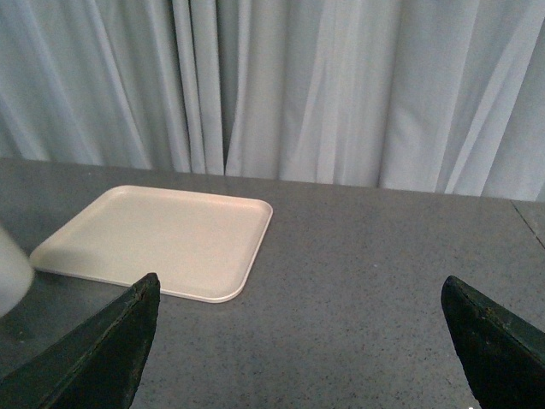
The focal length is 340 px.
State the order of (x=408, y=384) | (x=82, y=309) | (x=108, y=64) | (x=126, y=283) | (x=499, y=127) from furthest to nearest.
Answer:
(x=108, y=64) > (x=499, y=127) > (x=126, y=283) > (x=82, y=309) > (x=408, y=384)

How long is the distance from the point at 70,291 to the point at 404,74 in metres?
0.552

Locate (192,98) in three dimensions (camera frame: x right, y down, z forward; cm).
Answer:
(-14.2, -18.7, 60.5)

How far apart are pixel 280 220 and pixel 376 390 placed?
0.295m

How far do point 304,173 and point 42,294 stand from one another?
446mm

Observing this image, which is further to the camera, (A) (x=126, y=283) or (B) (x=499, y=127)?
(B) (x=499, y=127)

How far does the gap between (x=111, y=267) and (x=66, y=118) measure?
1.295 ft

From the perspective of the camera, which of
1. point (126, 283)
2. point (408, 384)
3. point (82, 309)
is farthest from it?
point (126, 283)

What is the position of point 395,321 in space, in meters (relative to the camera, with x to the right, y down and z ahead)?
(0.138, 0.131, 0.379)

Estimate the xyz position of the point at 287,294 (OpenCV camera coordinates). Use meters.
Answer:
(0.018, 0.110, 0.414)

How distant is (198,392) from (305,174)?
1.395ft

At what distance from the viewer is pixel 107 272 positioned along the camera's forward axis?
45.0cm

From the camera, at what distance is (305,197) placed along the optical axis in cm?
61.7

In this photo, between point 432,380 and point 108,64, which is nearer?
point 432,380

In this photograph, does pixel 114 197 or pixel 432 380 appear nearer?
pixel 432 380

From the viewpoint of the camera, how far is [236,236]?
1.688 feet

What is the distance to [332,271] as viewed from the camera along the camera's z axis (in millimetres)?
448

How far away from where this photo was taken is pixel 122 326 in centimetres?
7.7

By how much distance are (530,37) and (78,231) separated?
27.17 inches

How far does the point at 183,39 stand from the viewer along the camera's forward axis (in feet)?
1.802

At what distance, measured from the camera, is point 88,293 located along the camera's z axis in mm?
422

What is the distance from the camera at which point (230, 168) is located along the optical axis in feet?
2.237

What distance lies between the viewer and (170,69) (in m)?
0.585
